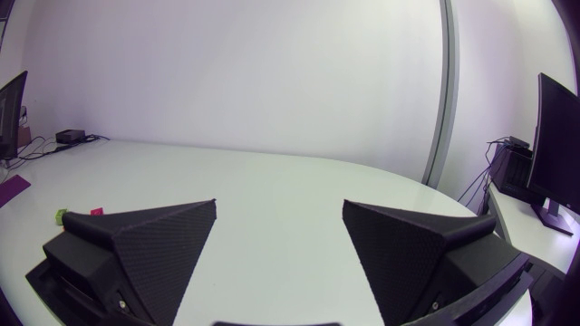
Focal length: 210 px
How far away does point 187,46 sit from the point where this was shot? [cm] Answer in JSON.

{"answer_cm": 68.0}

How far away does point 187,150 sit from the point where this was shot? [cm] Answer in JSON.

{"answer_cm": 75.5}

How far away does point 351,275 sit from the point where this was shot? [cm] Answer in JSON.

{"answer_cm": 25.9}

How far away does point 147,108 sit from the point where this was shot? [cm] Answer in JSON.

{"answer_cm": 75.8}

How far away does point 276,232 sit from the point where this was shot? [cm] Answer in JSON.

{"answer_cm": 35.8}

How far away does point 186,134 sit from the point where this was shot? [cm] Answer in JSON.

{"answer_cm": 79.5}

